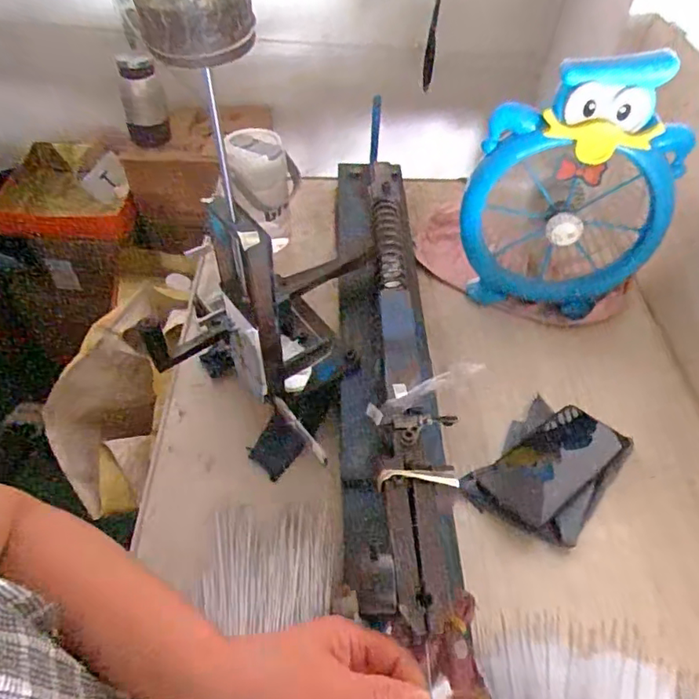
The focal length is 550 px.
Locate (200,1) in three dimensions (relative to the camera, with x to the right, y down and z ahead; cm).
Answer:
(-7.1, -16.5, 26.2)

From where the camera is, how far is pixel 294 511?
1.701 ft

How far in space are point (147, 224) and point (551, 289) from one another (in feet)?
2.71

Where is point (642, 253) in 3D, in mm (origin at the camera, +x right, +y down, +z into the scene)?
(350, -114, 655)

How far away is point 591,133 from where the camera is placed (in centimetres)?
55.7

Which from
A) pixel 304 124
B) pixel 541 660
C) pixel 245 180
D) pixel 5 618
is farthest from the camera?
pixel 304 124

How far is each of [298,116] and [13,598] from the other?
1153mm

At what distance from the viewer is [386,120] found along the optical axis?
4.077 feet

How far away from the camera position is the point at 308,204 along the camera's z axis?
33.77 inches

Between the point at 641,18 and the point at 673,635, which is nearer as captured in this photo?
the point at 673,635

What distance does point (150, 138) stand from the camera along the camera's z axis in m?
1.15

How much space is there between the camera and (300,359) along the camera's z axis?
513 millimetres

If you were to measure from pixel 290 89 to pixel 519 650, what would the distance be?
3.646 ft

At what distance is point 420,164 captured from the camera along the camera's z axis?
1388 millimetres

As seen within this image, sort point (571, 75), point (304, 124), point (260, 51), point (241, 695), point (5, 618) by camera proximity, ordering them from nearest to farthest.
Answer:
point (5, 618), point (241, 695), point (571, 75), point (260, 51), point (304, 124)

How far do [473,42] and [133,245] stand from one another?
2.533ft

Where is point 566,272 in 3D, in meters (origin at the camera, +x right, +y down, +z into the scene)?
(0.282, -0.099, 0.713)

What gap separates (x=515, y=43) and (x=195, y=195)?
0.71 m

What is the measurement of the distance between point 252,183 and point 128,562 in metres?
0.50

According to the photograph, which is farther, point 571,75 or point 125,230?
point 125,230

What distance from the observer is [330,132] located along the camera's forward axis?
1.24m

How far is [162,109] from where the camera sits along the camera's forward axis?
1.11 meters

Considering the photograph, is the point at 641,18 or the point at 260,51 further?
the point at 260,51
